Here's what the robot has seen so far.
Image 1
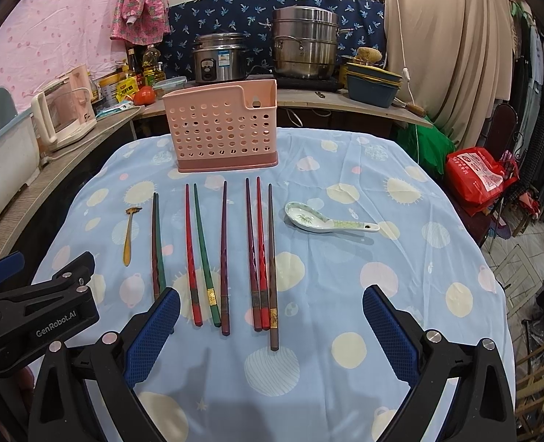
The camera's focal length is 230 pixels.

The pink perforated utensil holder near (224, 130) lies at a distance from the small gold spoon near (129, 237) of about 21.9 cm.
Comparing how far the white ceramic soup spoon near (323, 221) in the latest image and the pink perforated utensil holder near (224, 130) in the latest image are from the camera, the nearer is the white ceramic soup spoon.
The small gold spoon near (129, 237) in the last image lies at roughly 27.1 cm from the camera.
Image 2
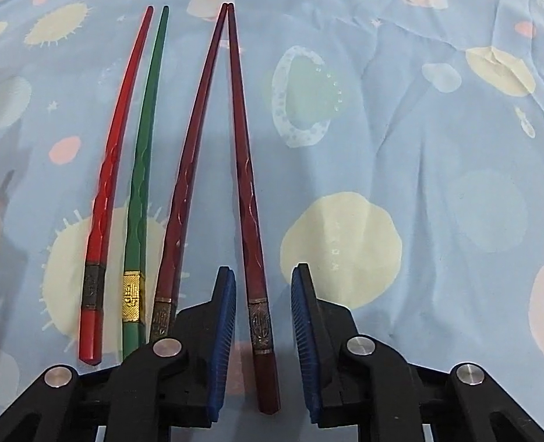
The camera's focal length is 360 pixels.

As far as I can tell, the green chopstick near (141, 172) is 15.1 cm from the camera.
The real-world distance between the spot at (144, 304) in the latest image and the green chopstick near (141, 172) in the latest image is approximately 5.9 cm.
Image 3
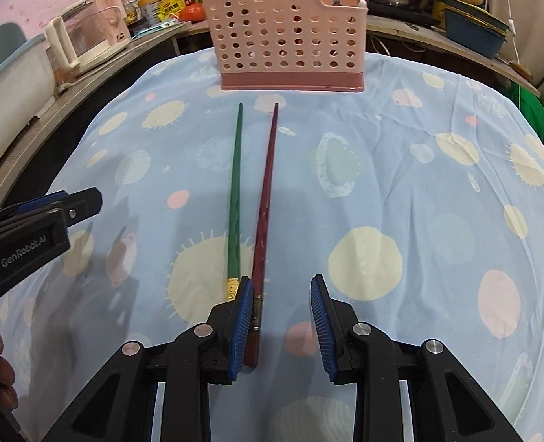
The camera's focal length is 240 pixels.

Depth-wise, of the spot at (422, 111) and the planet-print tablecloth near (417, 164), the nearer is the planet-print tablecloth near (417, 164).
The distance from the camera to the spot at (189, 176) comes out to 19.5 cm.
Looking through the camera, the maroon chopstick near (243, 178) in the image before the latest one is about 14.9 cm away.
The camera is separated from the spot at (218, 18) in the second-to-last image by 20.9 cm.
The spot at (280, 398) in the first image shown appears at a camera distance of 14.2 cm.
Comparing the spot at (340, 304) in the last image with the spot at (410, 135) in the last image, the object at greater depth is the spot at (410, 135) in the last image.
